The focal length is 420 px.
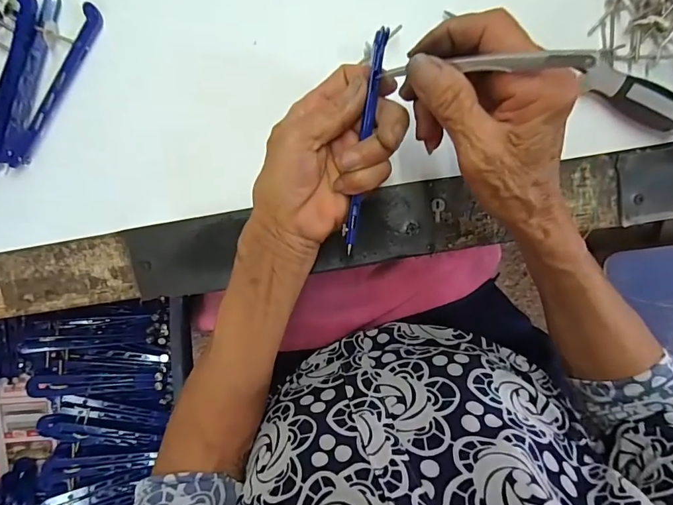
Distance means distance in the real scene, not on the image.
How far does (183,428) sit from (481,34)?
280 millimetres

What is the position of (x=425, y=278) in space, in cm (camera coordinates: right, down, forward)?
(8.0, 2.4, 38.3)

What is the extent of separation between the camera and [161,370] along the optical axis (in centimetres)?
42.8

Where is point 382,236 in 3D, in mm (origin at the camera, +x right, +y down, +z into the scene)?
(32, -11, 300)

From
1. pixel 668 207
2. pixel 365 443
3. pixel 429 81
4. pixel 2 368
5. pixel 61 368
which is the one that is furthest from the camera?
pixel 2 368

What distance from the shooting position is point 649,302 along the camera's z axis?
0.926 meters

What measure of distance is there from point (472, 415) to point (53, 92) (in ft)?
1.137

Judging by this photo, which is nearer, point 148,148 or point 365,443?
point 365,443

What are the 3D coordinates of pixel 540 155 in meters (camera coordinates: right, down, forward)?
(0.096, -0.045, 0.203)

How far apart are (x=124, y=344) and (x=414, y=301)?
29.6cm

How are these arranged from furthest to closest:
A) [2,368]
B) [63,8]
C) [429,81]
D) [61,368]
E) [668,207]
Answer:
1. [2,368]
2. [61,368]
3. [668,207]
4. [63,8]
5. [429,81]

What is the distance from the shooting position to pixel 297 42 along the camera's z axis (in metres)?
0.309

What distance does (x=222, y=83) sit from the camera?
0.307 metres

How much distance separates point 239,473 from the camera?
0.930 feet

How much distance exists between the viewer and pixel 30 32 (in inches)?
10.74

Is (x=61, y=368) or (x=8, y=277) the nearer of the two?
(x=8, y=277)

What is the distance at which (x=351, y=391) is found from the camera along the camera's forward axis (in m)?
0.291

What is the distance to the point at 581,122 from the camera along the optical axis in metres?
0.310

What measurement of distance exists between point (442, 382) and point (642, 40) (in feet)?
0.924

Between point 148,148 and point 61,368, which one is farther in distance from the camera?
point 61,368

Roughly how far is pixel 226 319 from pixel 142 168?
0.131 metres

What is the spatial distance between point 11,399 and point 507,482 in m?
0.551

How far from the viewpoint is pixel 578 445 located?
268 mm
